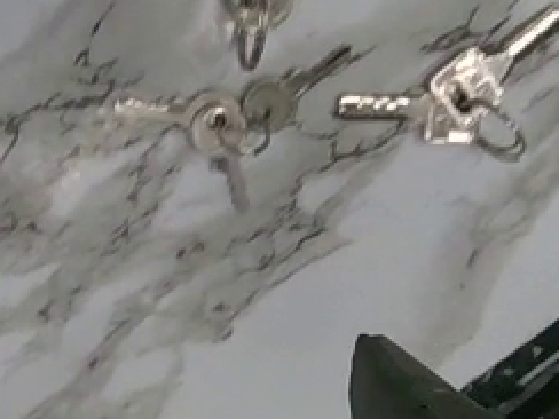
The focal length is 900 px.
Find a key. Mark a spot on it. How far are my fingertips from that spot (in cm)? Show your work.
Where the fingertips would meet: at (162, 360), depth ≈ 14.9 cm
Key: at (269, 104), depth ≈ 23.5 cm
Forward = object depth - fingertip depth = 23.5 - 14.9 = 8.6 cm
Right of the fingertips ≈ 2.4 cm
Down from the fingertips ≈ -5.6 cm
Distance = √(forward² + right² + down²) = √(8.6² + 2.4² + (-5.6)²) = 10.5 cm
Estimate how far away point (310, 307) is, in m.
0.27
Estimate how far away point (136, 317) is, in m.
0.26
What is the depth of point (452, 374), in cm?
28.6
